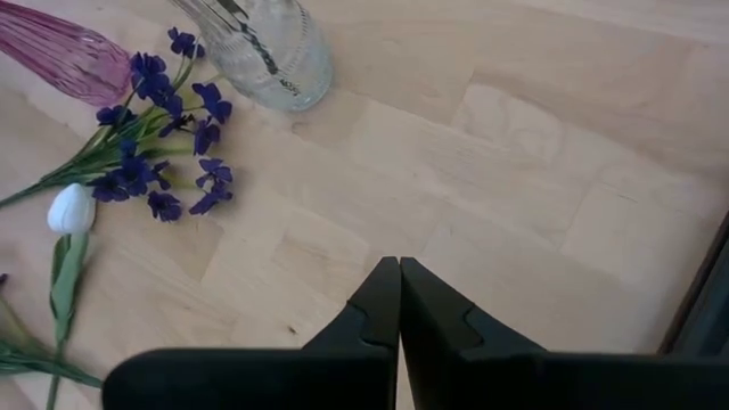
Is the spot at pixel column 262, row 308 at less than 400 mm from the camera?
yes

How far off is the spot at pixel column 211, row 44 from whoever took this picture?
22.6 cm

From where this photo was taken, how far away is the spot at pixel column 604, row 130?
21.7 cm

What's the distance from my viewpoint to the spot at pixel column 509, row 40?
24.6 cm

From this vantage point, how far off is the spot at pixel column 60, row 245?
35.4 cm

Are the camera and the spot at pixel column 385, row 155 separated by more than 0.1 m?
yes

